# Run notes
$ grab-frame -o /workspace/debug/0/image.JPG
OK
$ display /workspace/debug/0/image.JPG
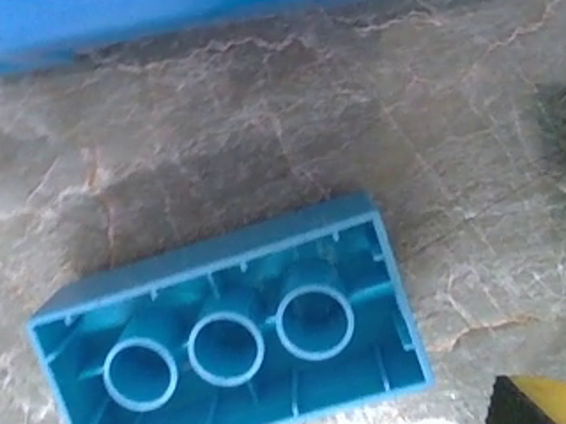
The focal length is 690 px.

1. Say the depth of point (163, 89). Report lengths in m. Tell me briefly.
Somewhere near 0.133 metres.
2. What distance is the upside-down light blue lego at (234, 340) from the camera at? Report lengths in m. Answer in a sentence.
I'd estimate 0.130 metres.
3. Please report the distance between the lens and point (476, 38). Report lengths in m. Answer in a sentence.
I'd estimate 0.130 metres.
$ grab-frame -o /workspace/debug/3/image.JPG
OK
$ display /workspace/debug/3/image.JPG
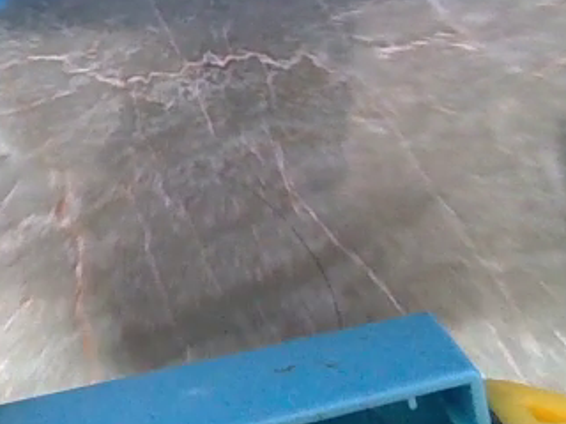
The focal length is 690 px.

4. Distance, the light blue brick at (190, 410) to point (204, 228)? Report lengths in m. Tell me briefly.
Best guess: 0.042 metres.
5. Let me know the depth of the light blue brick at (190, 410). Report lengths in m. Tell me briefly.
Roughly 0.083 metres.
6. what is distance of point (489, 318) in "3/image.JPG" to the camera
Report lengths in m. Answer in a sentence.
The camera is 0.124 metres from point (489, 318) in "3/image.JPG".
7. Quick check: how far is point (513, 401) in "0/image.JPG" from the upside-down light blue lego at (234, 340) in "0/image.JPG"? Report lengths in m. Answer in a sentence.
I'd say 0.055 metres.
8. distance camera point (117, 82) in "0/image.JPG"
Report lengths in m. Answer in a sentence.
Its depth is about 0.133 metres.
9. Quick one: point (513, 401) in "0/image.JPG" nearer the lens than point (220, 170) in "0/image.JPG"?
Yes.
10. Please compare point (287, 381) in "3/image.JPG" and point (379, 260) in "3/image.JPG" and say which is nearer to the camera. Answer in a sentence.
Point (287, 381) in "3/image.JPG" is closest.
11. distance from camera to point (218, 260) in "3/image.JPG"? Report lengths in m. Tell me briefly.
0.120 metres from the camera.
